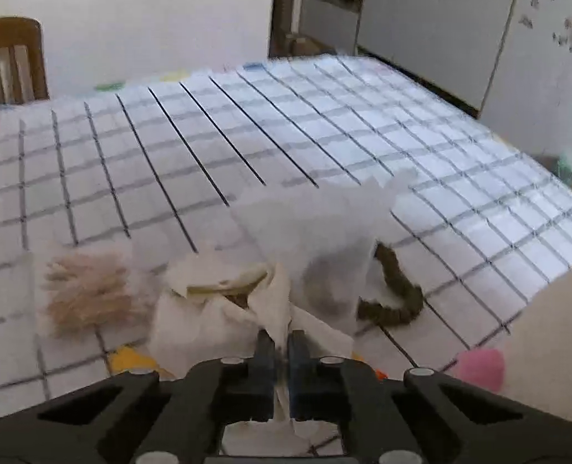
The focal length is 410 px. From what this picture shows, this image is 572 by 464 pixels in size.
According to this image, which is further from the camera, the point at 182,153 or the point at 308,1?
the point at 308,1

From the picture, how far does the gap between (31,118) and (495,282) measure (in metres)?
0.474

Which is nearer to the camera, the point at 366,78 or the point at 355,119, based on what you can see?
the point at 355,119

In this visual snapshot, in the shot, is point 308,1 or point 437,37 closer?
point 437,37

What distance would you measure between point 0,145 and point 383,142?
0.389 m

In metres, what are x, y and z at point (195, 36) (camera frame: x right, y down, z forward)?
(-0.268, -0.589, 1.131)

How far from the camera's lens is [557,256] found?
11.94 inches

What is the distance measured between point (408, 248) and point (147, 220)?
18.8cm

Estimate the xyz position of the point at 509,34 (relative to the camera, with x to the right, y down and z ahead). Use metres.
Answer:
(1.066, -0.951, 1.617)

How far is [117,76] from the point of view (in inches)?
41.97

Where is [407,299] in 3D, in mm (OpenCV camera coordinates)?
(76, 42, 249)

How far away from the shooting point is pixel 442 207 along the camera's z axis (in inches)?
13.09

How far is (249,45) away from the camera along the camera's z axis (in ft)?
4.116

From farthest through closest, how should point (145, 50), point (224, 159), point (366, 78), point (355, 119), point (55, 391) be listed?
point (145, 50) → point (366, 78) → point (355, 119) → point (224, 159) → point (55, 391)

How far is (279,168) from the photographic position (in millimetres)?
349

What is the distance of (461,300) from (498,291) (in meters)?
0.035

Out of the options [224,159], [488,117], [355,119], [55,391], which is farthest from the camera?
[488,117]

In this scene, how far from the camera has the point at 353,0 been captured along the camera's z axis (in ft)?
7.882

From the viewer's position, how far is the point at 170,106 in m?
0.416

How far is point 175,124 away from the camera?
0.388 meters

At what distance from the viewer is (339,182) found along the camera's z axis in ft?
1.121

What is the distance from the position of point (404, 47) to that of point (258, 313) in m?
2.424

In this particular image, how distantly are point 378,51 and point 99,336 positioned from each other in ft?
8.359
